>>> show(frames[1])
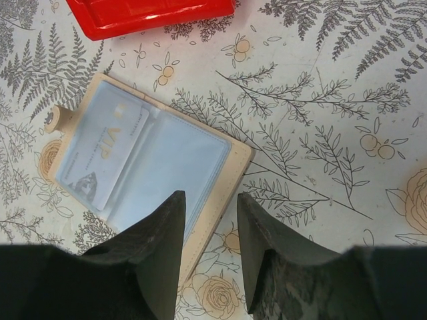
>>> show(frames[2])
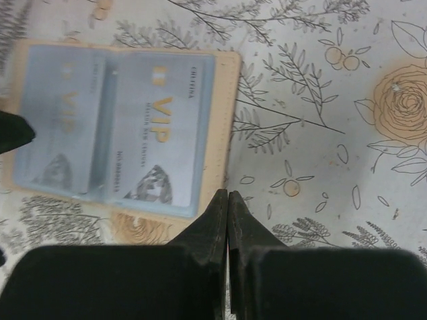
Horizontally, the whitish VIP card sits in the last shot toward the left.
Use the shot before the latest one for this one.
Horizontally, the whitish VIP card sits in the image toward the left.
